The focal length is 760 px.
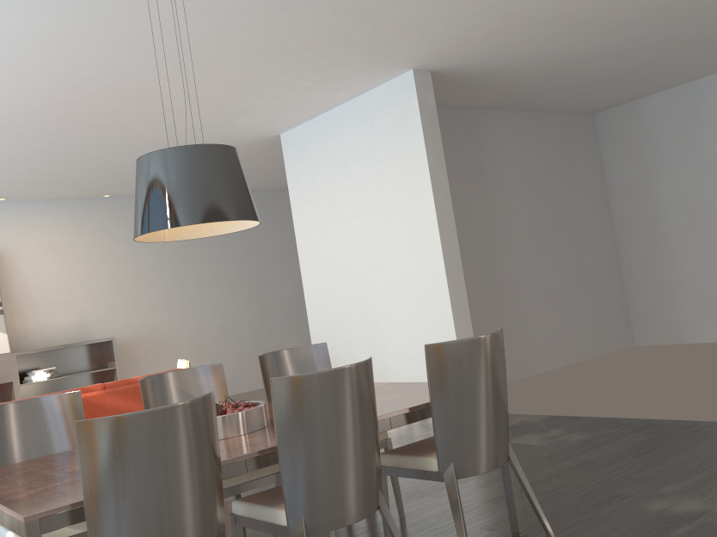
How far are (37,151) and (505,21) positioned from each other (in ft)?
15.7

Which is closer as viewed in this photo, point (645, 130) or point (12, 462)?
point (12, 462)

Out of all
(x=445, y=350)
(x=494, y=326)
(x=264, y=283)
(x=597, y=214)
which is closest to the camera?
(x=445, y=350)

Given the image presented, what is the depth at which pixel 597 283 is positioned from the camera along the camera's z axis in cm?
986

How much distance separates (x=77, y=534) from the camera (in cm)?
310

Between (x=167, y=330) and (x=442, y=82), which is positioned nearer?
(x=442, y=82)

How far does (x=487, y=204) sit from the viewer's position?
8.77 meters

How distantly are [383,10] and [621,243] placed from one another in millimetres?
6092

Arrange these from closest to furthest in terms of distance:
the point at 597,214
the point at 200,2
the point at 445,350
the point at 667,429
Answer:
1. the point at 445,350
2. the point at 200,2
3. the point at 667,429
4. the point at 597,214

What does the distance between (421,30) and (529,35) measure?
111 cm

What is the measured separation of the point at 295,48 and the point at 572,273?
17.1 feet

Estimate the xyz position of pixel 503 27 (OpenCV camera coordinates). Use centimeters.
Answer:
(115, -192, 606)

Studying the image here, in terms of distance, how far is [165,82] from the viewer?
6096 mm

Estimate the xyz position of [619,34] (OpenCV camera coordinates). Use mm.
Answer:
(2315, -2076, 6782)

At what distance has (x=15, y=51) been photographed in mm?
4957

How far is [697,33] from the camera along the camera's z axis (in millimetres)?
7161

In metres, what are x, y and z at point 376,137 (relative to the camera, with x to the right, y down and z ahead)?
(0.17, -1.26, 7.31)

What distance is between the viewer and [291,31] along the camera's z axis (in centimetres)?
540

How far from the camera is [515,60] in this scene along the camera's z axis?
7.08 m

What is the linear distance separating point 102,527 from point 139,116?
528 centimetres

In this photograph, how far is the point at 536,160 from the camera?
9.43 meters

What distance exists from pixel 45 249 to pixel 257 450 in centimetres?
844

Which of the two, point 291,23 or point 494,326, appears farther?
point 494,326
